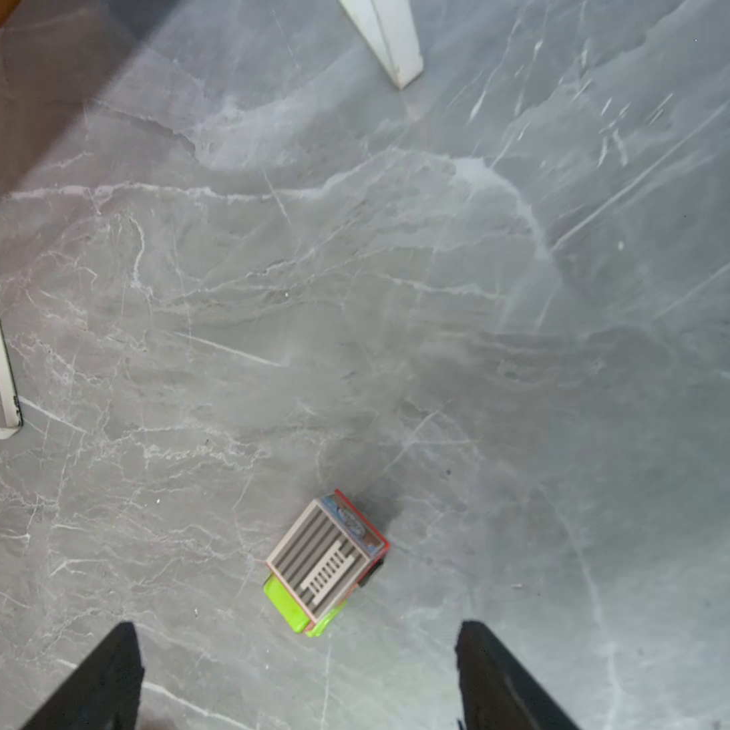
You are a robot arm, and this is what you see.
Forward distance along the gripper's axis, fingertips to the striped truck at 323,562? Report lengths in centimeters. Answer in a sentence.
Measured along the approach axis, the fingertips are short of the striped truck at 323,562 by 4.8 cm.
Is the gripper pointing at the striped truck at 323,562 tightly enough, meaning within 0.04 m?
Yes
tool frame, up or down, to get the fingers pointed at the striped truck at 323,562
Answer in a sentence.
In the end effector's frame, pointing straight at the striped truck at 323,562 requires the gripper to move down.
